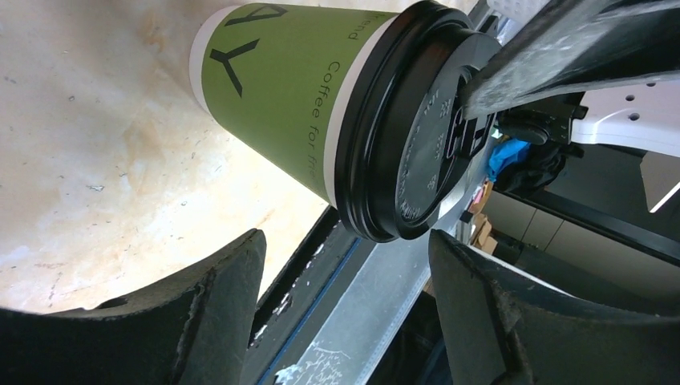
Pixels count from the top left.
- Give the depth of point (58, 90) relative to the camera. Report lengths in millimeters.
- About 127 mm.
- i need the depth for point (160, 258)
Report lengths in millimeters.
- About 197 mm.
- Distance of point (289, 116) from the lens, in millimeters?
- About 121 mm.
